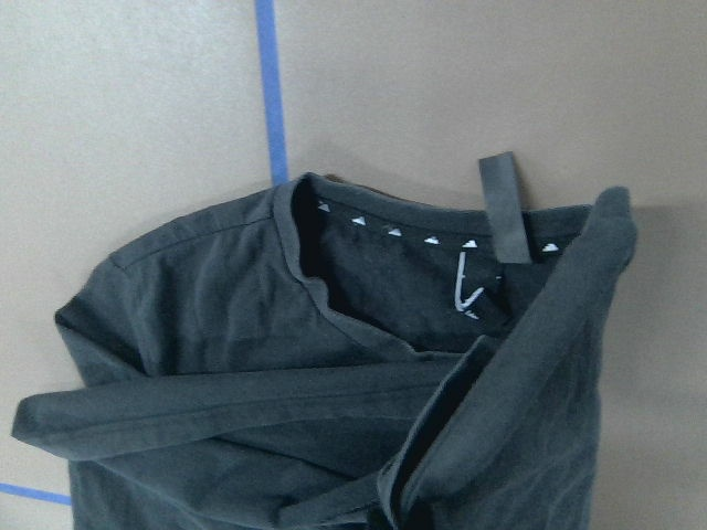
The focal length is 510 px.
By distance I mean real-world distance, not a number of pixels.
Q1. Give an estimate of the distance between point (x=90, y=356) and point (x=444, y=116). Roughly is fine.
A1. Around 11 inches

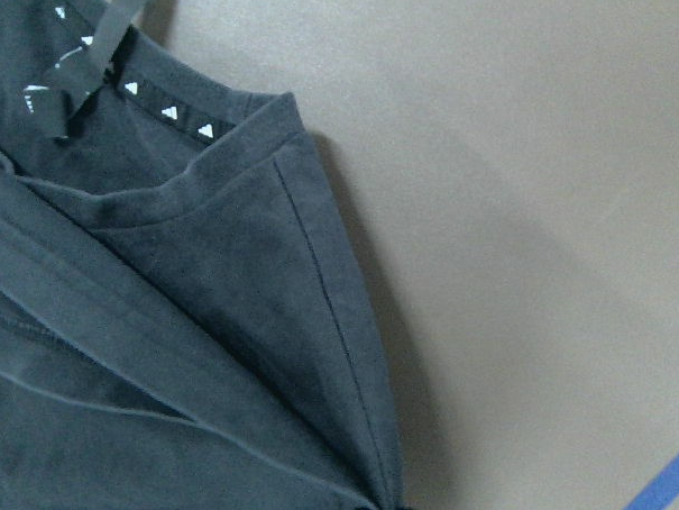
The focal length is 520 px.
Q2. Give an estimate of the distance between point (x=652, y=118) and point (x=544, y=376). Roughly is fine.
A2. Around 4 inches

